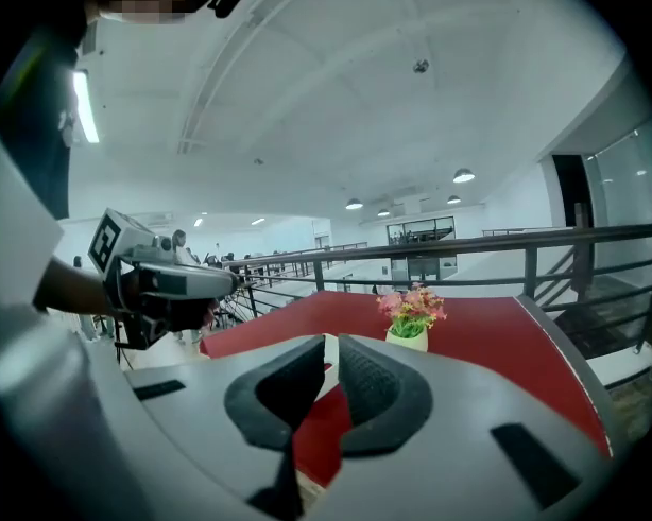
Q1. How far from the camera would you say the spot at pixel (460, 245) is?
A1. 68 centimeters.

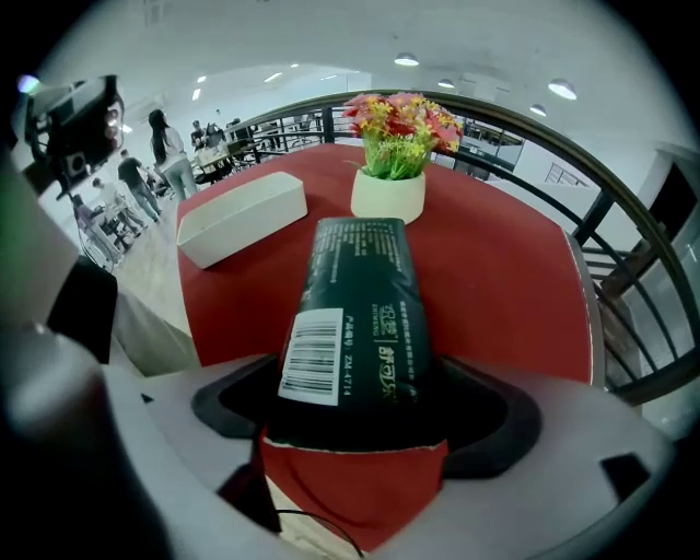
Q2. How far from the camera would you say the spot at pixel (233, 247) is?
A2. 23 centimeters.

